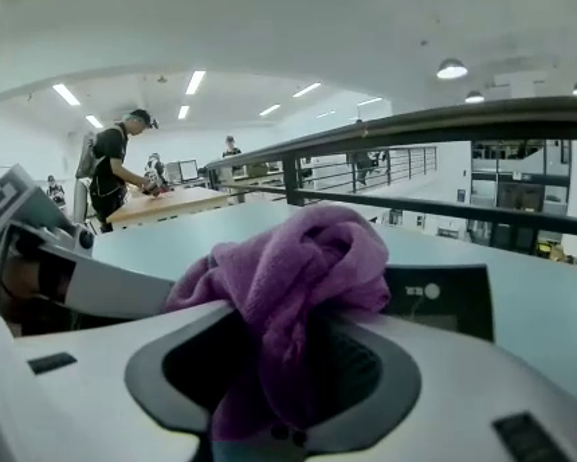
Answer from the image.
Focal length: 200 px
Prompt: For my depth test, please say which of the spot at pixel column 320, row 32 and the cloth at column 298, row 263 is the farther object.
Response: The spot at pixel column 320, row 32.

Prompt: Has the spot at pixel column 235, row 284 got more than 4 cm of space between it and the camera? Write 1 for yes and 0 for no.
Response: 1

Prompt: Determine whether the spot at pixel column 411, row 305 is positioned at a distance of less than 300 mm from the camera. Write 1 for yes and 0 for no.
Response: 1

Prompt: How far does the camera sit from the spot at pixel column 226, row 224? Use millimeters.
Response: 622 mm.

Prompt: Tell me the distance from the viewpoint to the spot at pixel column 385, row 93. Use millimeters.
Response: 3344 mm.

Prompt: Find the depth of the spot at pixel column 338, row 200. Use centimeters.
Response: 74.5 cm.

